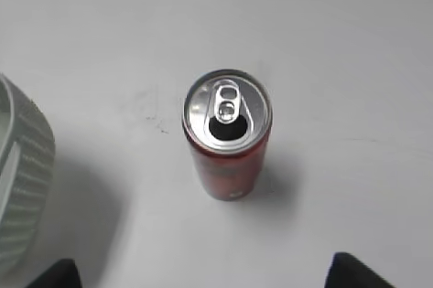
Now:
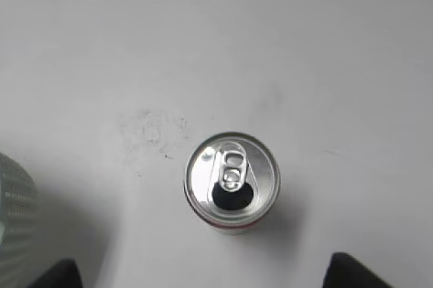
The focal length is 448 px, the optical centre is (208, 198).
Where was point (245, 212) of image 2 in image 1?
[240, 142]
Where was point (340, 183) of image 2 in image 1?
[331, 150]
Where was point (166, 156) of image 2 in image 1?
[162, 131]
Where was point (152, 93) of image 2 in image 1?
[149, 75]
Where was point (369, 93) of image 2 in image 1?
[353, 68]
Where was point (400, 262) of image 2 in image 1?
[393, 222]
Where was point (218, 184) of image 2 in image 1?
[214, 117]
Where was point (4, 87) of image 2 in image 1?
[9, 74]
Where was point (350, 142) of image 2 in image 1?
[337, 112]
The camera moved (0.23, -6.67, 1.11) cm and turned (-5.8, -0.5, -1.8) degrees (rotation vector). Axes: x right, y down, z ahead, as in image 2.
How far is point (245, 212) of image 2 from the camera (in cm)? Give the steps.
Match in image 1: (240, 142)
Lens distortion: small
Corrected for the turn = (240, 142) rotated by (5.8, 0.5, 1.8) degrees = (247, 96)
Disparity in y = 96 - 212 = -116 px
Pixels from centre = 96 - 198 = -102 px
Depth = (focal length * move down - pixels from centre * move ahead) / disparity = (448 * (-6.67) - (-102) * 1.11) / (-116) = (-2988.16 - (-113.22)) / (-116) = -2874.94 / (-116) = 24.8 cm
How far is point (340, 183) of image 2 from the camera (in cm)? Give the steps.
Match in image 1: (331, 150)
Lens distortion: small
Corrected for the turn = (331, 150) rotated by (5.8, 0.5, 1.8) degrees = (339, 107)
Disparity in y = 107 - 183 = -76 px
Pixels from centre = 107 - 198 = -91 px
Depth = (focal length * move down - pixels from centre * move ahead) / disparity = (448 * (-6.67) - (-91) * 1.11) / (-76) = (-2988.16 - (-101.01)) / (-76) = -2887.15 / (-76) = 38.0 cm
